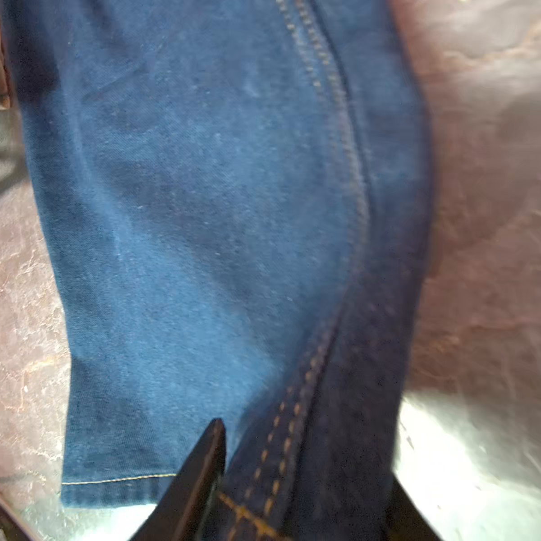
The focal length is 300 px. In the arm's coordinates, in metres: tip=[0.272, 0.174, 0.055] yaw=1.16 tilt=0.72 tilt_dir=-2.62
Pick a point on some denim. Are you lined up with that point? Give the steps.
Denim: at (226, 128)
Where the gripper would land if lowered straight down: (333, 383)
Error right in the image: about -0.033 m
Error up in the image: about 0.098 m
Image right, in the arm's axes = (cos(yaw), sin(yaw)) = (cos(1.16), sin(1.16)) = (0.399, 0.917)
Image up, in the arm's axes = (-sin(yaw), cos(yaw)) = (-0.917, 0.399)
Move = error right * image right + error up * image up = -0.033 * (0.399, 0.917) + 0.098 * (-0.917, 0.399) = (-0.103, 0.009) m
New position = tip + move = (0.272, 0.174) + (-0.103, 0.009) = (0.169, 0.183) m
Length of the move = sqrt((-0.103)^2 + 0.009^2) = 0.103 m
Lined up (within 0.02 m)? 0.103 >= 0.02, so no
